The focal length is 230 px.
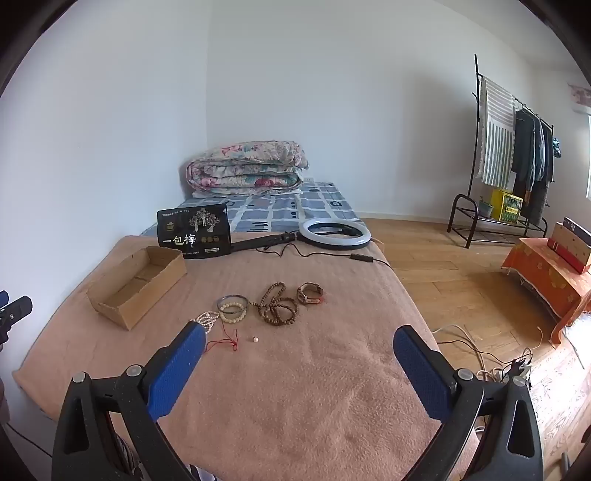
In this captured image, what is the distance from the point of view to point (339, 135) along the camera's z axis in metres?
1.563

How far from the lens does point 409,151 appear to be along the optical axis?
159.9 cm

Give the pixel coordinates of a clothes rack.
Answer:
(517, 167)

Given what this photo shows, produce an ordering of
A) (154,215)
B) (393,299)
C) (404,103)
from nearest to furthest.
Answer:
(393,299), (154,215), (404,103)

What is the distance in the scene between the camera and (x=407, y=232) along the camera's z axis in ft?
5.469

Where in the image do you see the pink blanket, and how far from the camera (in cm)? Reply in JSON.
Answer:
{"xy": [314, 370], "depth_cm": 33.5}

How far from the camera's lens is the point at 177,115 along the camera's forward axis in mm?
1044

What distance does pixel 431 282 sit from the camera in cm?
108.2

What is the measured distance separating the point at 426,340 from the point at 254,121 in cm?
174.3

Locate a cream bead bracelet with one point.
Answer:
(233, 309)

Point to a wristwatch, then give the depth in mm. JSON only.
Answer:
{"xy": [310, 293], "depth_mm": 509}

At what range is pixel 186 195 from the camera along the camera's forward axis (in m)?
1.326

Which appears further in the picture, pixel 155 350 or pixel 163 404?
pixel 155 350

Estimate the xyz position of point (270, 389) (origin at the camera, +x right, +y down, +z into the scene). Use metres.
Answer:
(-0.039, 0.201, 0.302)

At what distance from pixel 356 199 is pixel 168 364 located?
1912 mm

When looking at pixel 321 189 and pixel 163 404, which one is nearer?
pixel 163 404

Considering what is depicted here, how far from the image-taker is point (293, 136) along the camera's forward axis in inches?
61.94

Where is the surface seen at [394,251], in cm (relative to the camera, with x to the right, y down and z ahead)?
(64.0, -3.4, 138.8)

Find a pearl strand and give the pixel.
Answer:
(207, 320)

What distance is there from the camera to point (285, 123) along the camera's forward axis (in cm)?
151.8

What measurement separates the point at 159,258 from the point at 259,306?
0.363 metres

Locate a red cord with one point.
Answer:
[225,341]

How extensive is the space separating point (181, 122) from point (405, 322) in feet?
4.979
